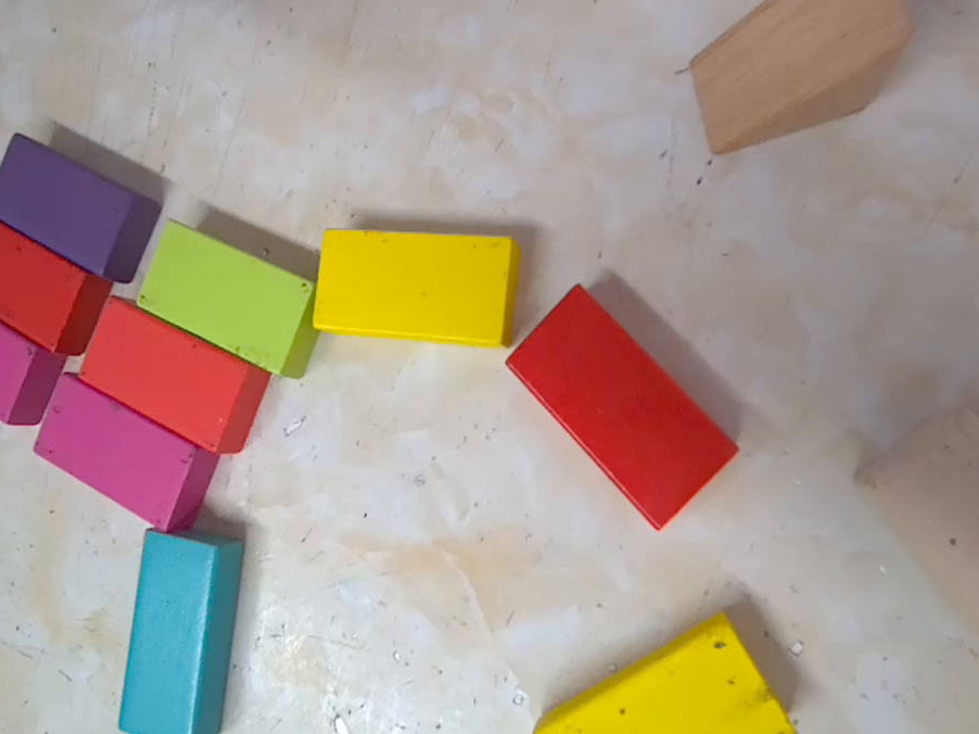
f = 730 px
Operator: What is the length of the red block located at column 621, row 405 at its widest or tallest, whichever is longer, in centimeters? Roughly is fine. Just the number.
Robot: 6
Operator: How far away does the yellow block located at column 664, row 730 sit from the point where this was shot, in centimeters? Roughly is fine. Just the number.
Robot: 19
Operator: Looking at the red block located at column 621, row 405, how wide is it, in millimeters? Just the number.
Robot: 30
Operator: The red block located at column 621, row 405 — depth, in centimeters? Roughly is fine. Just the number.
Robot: 20
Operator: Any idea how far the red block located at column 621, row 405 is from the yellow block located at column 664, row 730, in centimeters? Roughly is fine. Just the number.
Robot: 8
